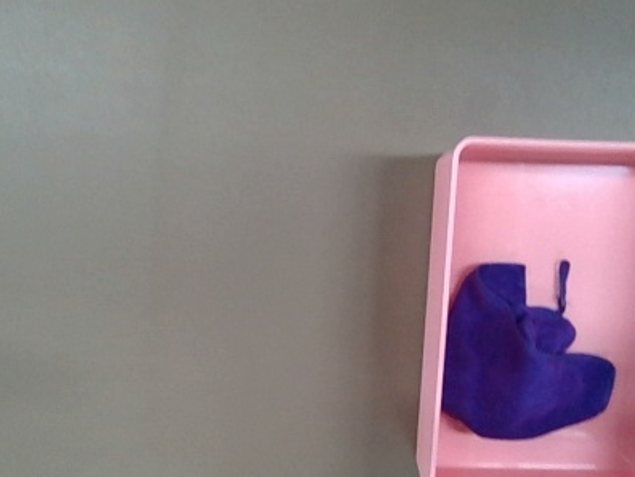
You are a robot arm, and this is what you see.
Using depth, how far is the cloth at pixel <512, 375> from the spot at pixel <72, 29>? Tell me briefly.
I'd say 49 cm.
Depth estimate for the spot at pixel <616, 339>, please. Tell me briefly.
59 cm.
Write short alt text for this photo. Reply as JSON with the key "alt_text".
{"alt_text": "A purple-blue cloth lying in a pink tray on a plain grey surface"}
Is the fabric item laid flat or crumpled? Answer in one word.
Crumpled
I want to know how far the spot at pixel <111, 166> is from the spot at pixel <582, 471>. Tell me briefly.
Straight line: 54 cm.
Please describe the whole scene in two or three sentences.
A pink, rectangular open container sits at the right side of the view, partly cut off by the edge of the photo. Inside it is a bunched-up, purple-blue cloth with a small loop sticking up. The rest of the view is a bare grey surface.
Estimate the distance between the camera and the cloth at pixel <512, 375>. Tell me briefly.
About 54 cm.
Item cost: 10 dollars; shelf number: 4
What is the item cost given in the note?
The item cost is 10 dollars.
